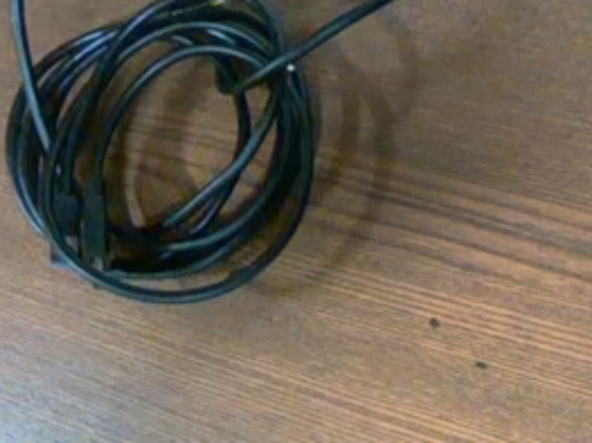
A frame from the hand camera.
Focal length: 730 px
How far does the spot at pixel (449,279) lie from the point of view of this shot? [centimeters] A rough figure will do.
30 cm
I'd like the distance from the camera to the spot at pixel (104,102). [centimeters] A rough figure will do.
39 cm
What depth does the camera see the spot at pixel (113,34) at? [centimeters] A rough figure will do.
37 cm
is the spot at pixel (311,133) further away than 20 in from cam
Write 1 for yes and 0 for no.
0
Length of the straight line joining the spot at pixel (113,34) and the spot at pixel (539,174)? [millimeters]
212 mm
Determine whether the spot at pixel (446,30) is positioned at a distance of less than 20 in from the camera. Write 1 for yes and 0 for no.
1
